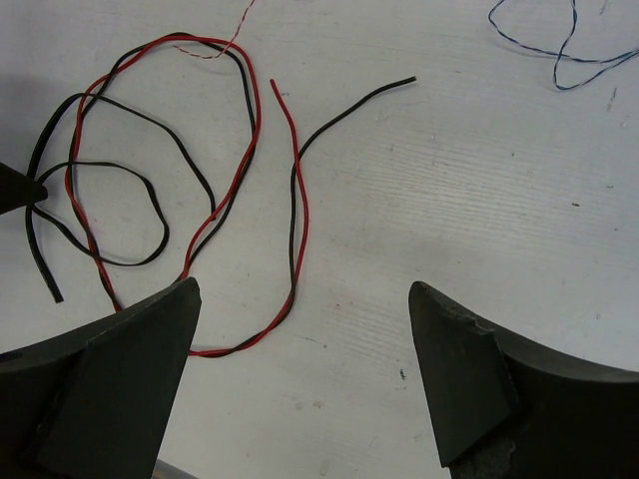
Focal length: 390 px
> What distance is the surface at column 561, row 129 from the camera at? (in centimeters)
25.4
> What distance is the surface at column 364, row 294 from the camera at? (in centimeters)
29.7
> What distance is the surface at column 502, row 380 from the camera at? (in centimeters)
7.4
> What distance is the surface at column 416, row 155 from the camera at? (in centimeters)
28.1
